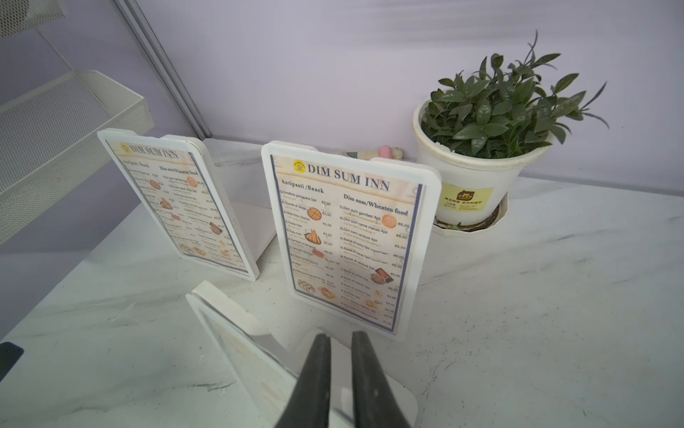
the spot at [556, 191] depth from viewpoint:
16.0 in
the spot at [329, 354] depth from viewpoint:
3.2 in
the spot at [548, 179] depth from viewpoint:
17.5 in
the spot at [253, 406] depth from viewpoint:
11.1 in
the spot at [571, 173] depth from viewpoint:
16.8 in
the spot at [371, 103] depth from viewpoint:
18.4 in
